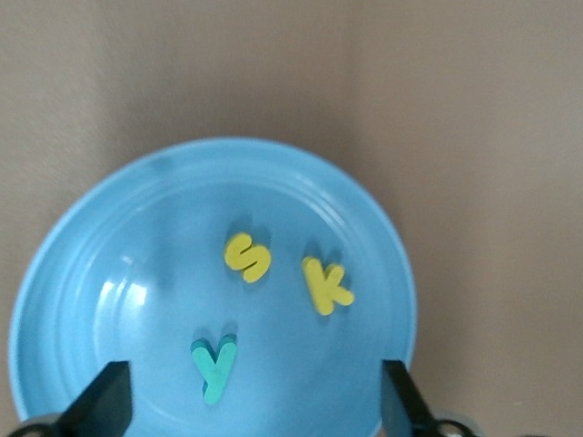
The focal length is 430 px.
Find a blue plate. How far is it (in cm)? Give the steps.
Position in the image: (128, 281)
Edges: (16, 304), (414, 304)
Span in the image = 414 - 16 = 398 px
Real span ≈ 19.3 cm
Depth = focal length · real span / span in the image = 430 · 19.3 / 398 = 20.9 cm
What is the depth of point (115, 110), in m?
0.21
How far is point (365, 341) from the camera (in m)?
0.24
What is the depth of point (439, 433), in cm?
10.4
